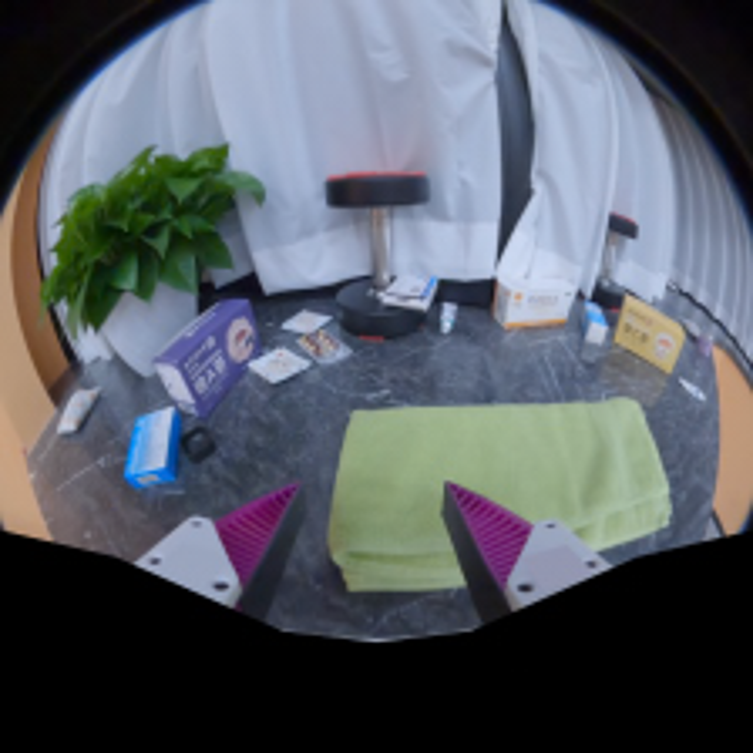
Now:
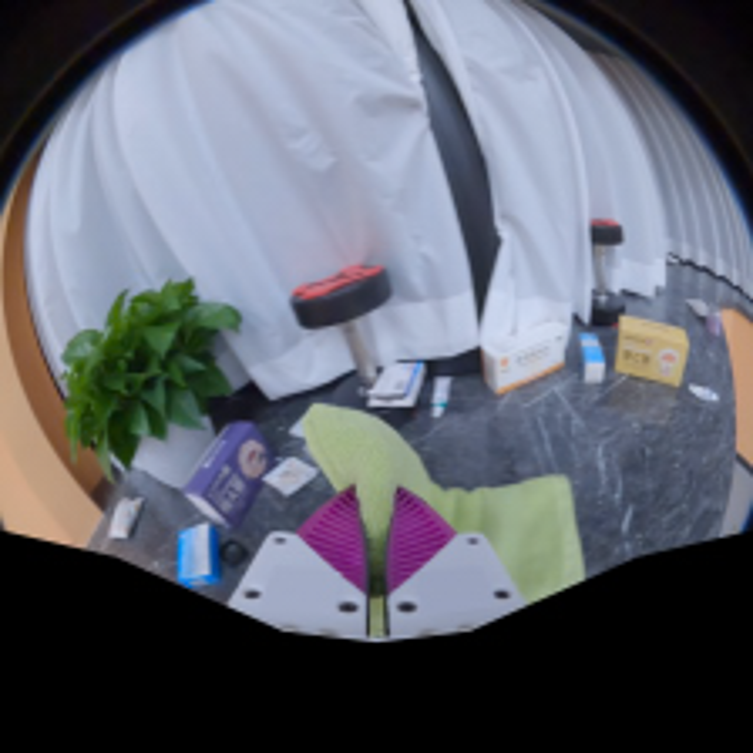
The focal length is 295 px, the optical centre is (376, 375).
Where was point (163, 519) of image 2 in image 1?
[117, 411]
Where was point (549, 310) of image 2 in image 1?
[562, 269]
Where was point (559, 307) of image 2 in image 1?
[572, 268]
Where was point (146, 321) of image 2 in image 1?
[169, 171]
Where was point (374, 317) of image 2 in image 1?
[398, 227]
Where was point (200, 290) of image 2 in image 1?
[231, 160]
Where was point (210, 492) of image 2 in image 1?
[187, 363]
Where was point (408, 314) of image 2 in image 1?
[432, 231]
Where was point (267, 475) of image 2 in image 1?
[252, 361]
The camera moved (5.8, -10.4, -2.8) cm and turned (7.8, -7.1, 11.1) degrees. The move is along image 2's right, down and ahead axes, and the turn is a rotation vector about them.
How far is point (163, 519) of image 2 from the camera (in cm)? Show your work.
In image 1: (117, 411)
Lens distortion: too large to triangulate
Depth: about 43.0 cm
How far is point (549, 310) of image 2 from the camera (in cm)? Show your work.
In image 1: (562, 269)
Lens distortion: too large to triangulate
Depth: about 50.1 cm
